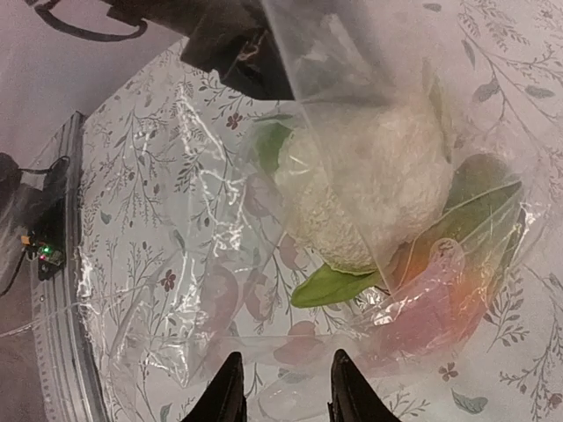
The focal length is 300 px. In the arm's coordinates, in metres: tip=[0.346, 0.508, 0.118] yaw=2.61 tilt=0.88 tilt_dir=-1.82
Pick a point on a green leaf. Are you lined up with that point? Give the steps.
Green leaf: at (329, 286)
Spot straight below the gripper: (335, 345)
Gap right in the picture ≈ -0.001 m
Gap up in the picture ≈ 0.040 m
Picture right, in the arm's axes = (cos(yaw), sin(yaw)) = (cos(2.61), sin(2.61)) = (-0.862, 0.507)
Picture up, in the arm's axes = (-sin(yaw), cos(yaw)) = (-0.507, -0.862)
Move = gap right × picture right + gap up × picture up = -0.001 × (-0.862, 0.507) + 0.040 × (-0.507, -0.862) = (-0.019, -0.035) m
Target = tip + move = (0.346, 0.508) + (-0.019, -0.035) = (0.327, 0.473) m
Distance to move = √((-0.019)² + (-0.035)²) = 0.040 m
Lined up (within 0.02 m)? 0.040 ≥ 0.02, so no
